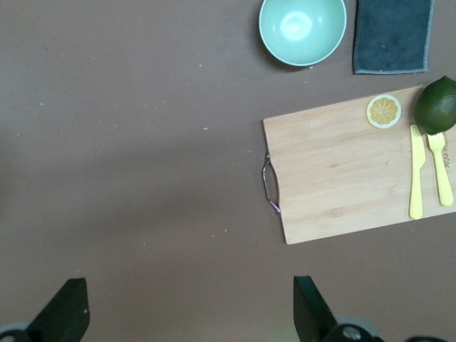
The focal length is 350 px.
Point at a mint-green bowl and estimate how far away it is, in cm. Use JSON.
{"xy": [304, 14], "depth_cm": 56.7}
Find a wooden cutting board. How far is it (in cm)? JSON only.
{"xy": [342, 169], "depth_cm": 61.5}
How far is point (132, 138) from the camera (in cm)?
62.0
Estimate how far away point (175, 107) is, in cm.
60.8
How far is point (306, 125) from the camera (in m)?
0.602
